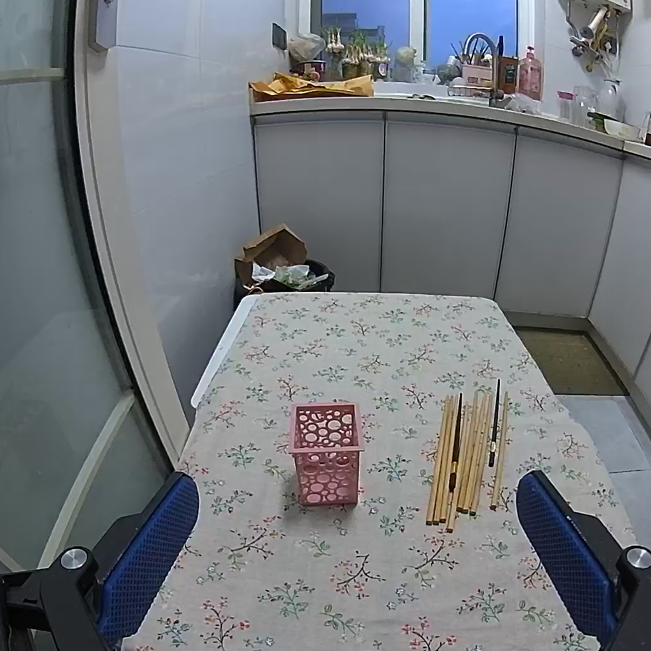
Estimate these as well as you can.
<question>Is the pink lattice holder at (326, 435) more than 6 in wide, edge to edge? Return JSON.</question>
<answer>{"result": false}</answer>
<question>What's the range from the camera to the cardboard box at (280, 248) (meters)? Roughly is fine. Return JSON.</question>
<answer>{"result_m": 1.12}</answer>
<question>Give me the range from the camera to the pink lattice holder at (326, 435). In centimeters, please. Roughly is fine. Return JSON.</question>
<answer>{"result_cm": 47}</answer>
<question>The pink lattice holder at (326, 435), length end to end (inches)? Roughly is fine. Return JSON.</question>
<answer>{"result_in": 5}</answer>
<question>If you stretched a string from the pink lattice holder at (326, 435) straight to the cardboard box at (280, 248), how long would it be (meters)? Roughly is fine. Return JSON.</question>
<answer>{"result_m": 0.81}</answer>
